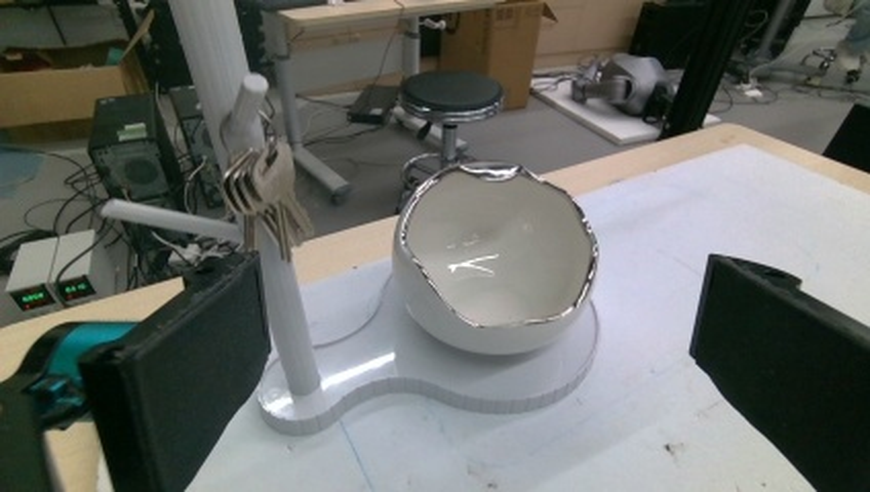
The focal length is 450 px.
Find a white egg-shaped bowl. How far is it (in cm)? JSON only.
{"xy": [493, 267], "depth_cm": 34.9}
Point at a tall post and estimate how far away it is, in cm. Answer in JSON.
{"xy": [286, 308], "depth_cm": 23.4}
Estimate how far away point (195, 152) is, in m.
1.466
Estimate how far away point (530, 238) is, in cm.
33.9
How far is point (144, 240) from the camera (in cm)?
132.9
